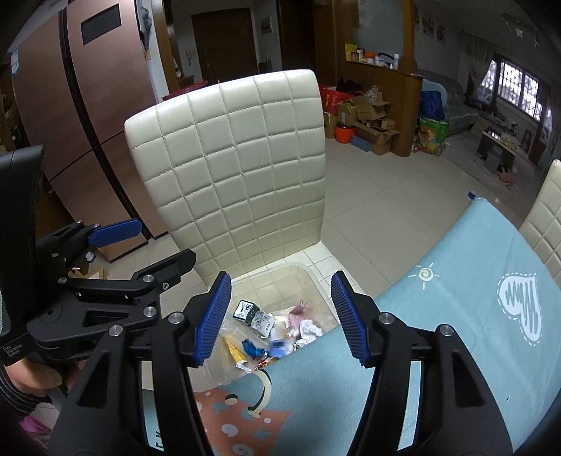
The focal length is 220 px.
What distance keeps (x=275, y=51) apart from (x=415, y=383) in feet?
12.80

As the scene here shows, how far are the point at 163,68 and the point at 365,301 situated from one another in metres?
1.92

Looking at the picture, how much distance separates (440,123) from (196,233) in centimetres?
251.1

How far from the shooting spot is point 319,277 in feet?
1.99

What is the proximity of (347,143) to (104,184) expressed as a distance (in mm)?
2180

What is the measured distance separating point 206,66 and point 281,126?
371.8 centimetres

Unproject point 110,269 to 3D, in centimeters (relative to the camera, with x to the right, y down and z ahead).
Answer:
(-126.6, 33.6, 122.1)

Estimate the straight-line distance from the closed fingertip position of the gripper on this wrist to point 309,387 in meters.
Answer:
0.14

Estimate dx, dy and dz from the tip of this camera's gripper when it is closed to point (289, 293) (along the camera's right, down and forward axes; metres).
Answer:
(0.022, 0.133, 0.389)

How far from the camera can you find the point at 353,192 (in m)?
1.55

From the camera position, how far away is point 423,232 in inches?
48.26

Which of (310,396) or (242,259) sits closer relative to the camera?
(310,396)

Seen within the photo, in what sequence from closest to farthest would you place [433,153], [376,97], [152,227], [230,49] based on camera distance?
[152,227], [376,97], [433,153], [230,49]

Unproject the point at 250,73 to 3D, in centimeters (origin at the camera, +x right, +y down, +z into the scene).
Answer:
(-53.6, -279.0, 325.7)

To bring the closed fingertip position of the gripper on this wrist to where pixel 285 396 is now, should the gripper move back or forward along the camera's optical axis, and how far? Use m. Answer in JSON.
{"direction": "forward", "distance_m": 0.041}

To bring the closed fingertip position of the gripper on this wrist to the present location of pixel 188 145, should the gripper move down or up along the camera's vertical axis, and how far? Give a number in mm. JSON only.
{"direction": "up", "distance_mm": 180}

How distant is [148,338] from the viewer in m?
0.06

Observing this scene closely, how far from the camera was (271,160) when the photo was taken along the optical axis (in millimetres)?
435

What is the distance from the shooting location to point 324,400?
0.16m

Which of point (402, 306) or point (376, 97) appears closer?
point (402, 306)

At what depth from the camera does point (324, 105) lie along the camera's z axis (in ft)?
6.71

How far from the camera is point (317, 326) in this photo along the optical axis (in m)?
0.44

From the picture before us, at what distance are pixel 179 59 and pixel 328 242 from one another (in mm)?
3618

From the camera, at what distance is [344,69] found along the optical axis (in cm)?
184.3

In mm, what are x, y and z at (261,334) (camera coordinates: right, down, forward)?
(-43, 252, 454)

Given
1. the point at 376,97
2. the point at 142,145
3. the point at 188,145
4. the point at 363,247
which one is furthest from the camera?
the point at 376,97
